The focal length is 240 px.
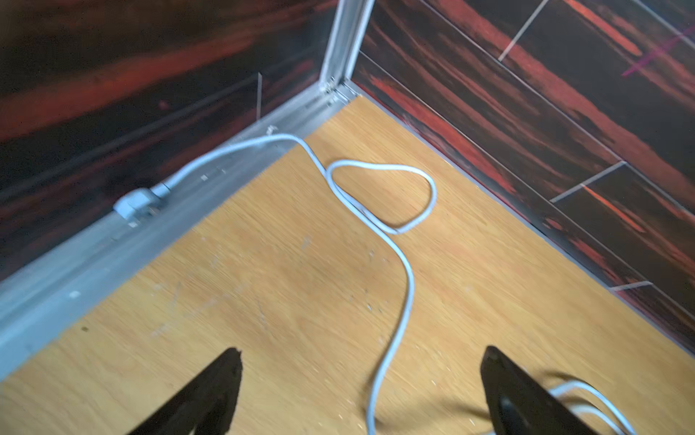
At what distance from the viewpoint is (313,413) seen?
0.22 meters

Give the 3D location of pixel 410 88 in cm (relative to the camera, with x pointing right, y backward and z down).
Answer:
(9.6, -43.2, -21.8)

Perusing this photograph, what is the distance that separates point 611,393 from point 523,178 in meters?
0.32

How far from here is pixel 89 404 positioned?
0.18m

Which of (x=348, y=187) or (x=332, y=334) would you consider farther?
(x=348, y=187)

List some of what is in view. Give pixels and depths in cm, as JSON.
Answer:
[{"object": "white plug", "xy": [139, 204], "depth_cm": 25.9}]

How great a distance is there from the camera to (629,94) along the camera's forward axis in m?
0.30

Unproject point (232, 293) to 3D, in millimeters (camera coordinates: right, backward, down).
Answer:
(-121, -240, 67)

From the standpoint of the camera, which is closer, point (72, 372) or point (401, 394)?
point (72, 372)

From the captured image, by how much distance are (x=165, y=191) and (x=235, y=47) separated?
0.570 ft

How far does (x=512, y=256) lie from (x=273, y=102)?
17.96 inches

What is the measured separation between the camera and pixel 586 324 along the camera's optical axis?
389 mm

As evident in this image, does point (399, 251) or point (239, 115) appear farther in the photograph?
point (239, 115)

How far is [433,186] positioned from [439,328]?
205mm

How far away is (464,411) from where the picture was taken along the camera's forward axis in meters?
0.27

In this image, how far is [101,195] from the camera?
248 millimetres

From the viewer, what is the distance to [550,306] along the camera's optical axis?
380mm

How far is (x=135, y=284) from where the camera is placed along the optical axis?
217 mm
